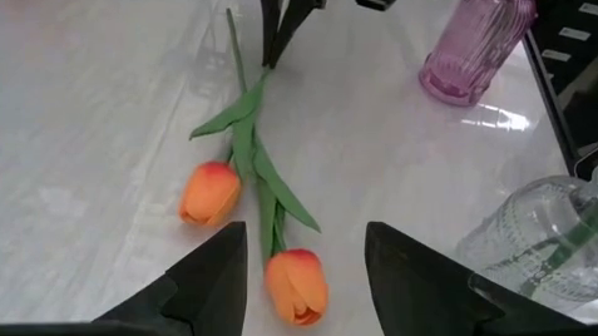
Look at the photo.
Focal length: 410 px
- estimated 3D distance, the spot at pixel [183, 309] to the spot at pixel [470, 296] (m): 0.046
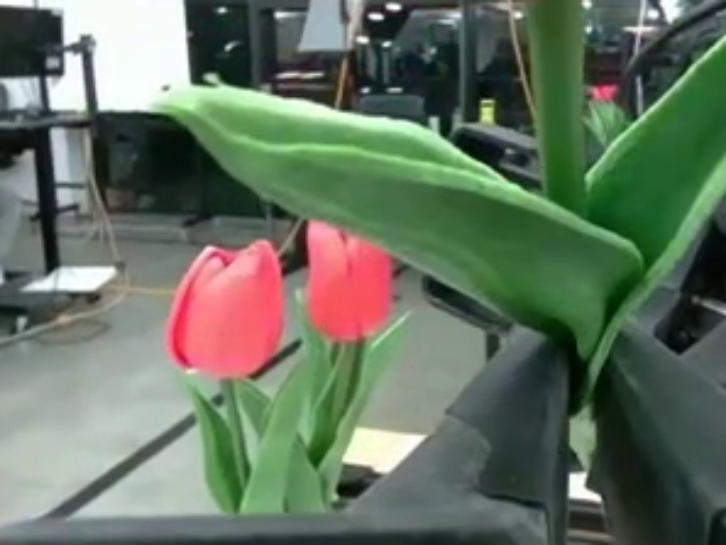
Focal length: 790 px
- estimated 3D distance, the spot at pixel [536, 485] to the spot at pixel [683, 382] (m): 0.026
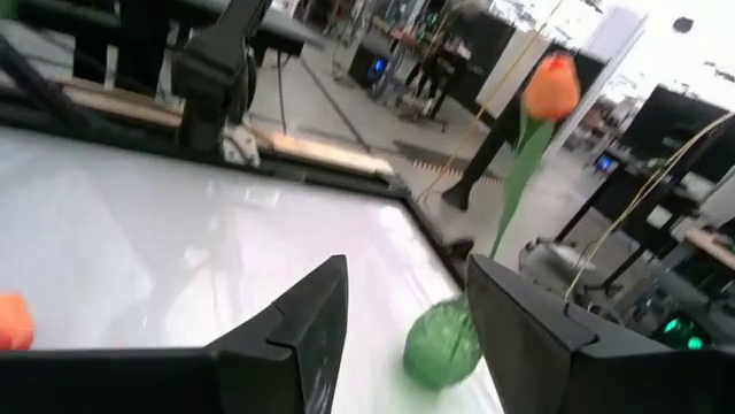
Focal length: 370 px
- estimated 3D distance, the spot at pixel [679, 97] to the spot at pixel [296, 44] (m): 2.811
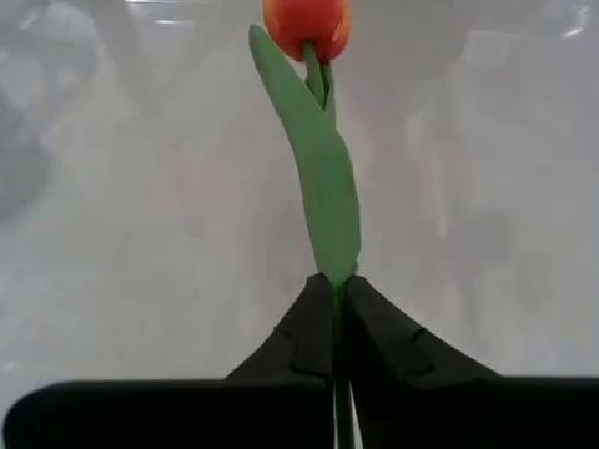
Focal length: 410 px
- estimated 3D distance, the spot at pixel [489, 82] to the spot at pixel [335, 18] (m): 0.147
